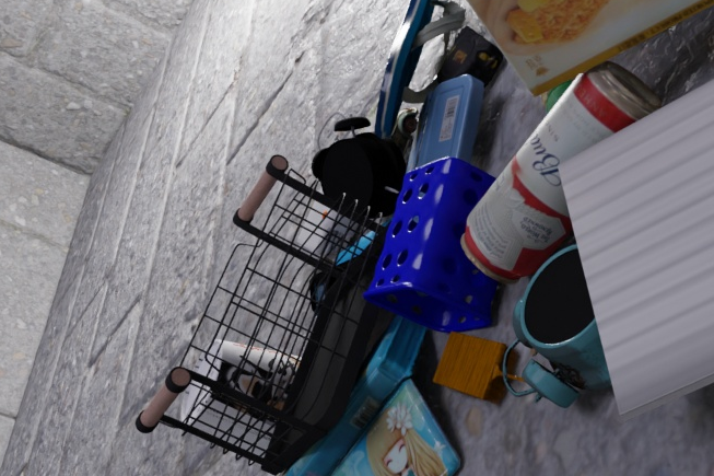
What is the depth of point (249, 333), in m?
0.80
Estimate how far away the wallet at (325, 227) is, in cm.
113.6
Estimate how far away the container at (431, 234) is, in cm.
80.6
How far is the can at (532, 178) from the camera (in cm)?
71.6
